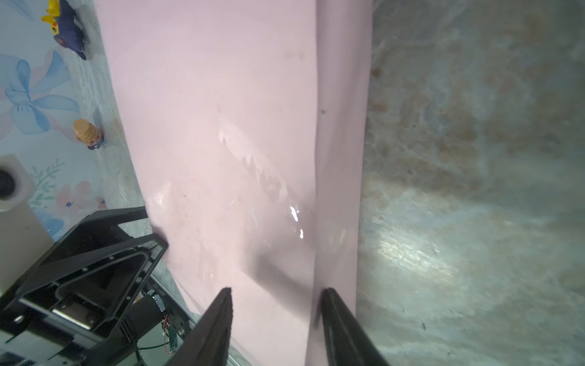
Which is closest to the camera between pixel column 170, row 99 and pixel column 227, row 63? pixel column 227, row 63
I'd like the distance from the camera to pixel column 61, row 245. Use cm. 16.1
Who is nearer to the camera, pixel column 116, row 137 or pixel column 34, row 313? pixel column 34, row 313
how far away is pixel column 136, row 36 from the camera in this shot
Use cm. 8.9
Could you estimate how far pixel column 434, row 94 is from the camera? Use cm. 10.2
